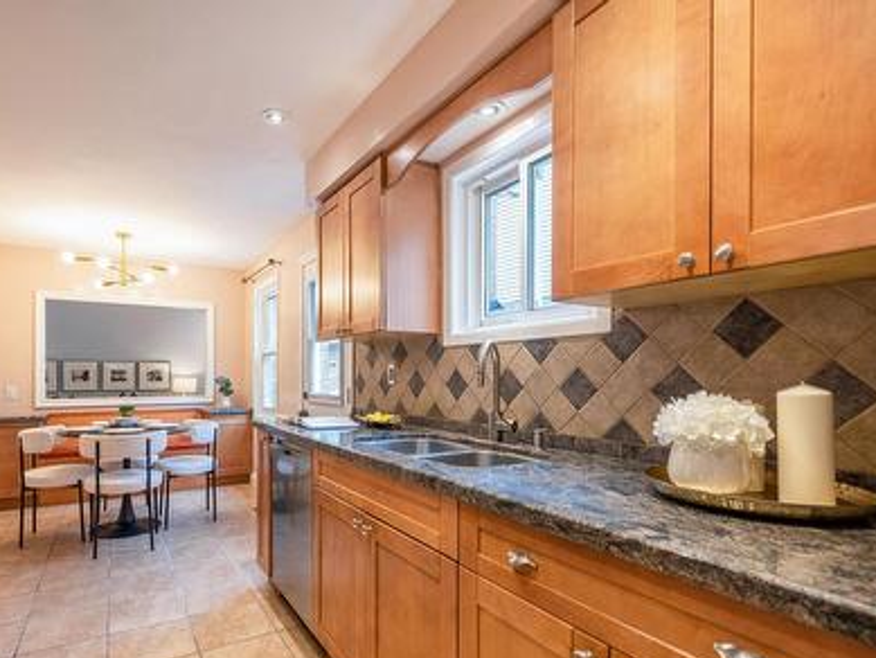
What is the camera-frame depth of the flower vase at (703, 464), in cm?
99.3
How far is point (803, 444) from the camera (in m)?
0.907
